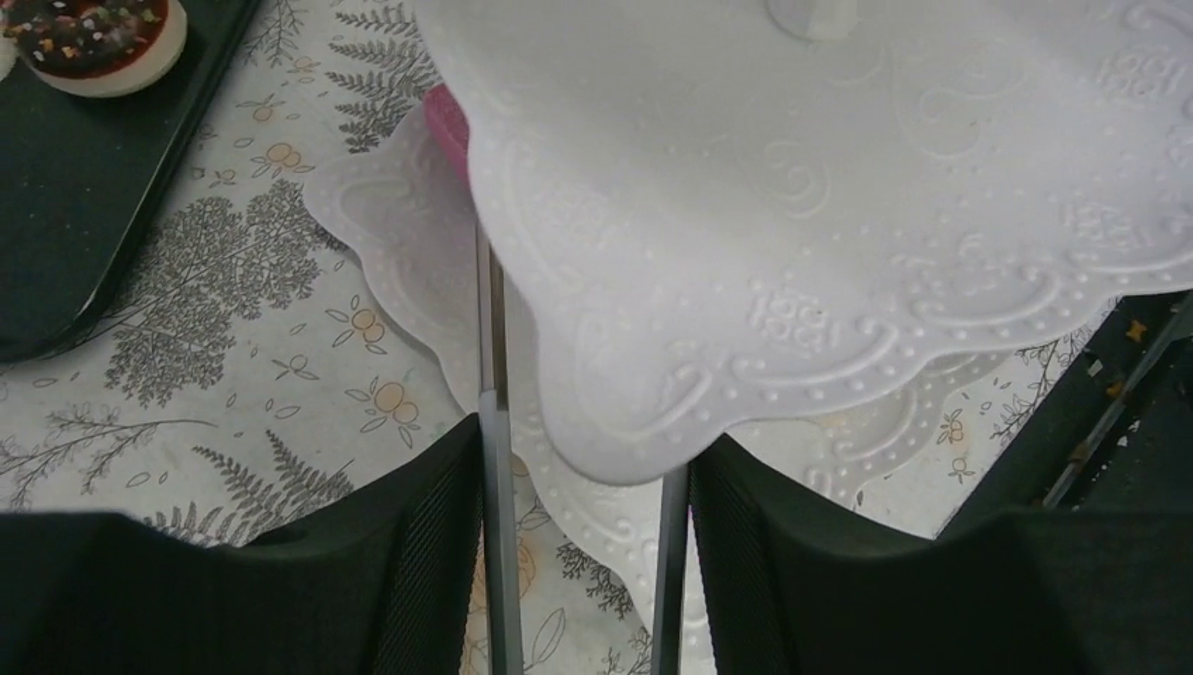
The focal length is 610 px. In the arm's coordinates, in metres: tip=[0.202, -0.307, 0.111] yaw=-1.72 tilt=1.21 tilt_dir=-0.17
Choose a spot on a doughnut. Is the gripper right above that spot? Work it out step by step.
Doughnut: at (97, 45)
Going straight down, the gripper lands at: (590, 419)
Error right in the picture ≈ -0.214 m
Error up in the picture ≈ 0.177 m
Picture right, in the arm's axes = (cos(yaw), sin(yaw)) = (cos(-1.72), sin(-1.72)) = (-0.149, -0.989)
Picture up, in the arm's axes = (-sin(yaw), cos(yaw)) = (0.989, -0.149)
Move = error right × picture right + error up × picture up = -0.214 × (-0.149, -0.989) + 0.177 × (0.989, -0.149) = (0.207, 0.185) m
New position = tip + move = (0.202, -0.307) + (0.207, 0.185) = (0.409, -0.122) m
Distance to move = √(0.207² + 0.185²) = 0.278 m
Lined up (within 0.02 m)? 0.278 ≥ 0.02, so no
